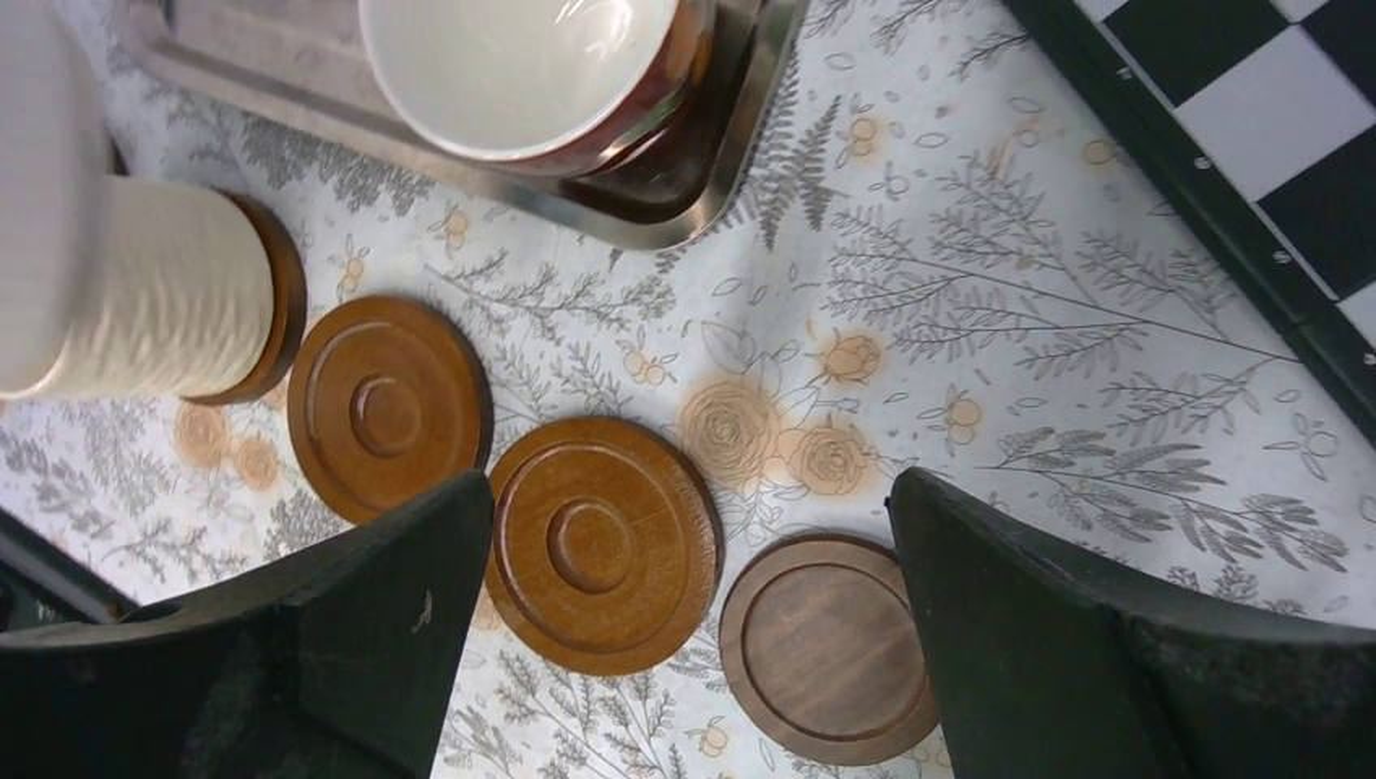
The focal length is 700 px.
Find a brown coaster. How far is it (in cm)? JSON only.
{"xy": [604, 568], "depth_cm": 29.6}
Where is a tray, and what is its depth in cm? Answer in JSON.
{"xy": [270, 55], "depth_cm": 33.9}
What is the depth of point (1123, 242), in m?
0.233
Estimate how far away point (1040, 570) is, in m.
0.088
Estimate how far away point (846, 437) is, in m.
0.265
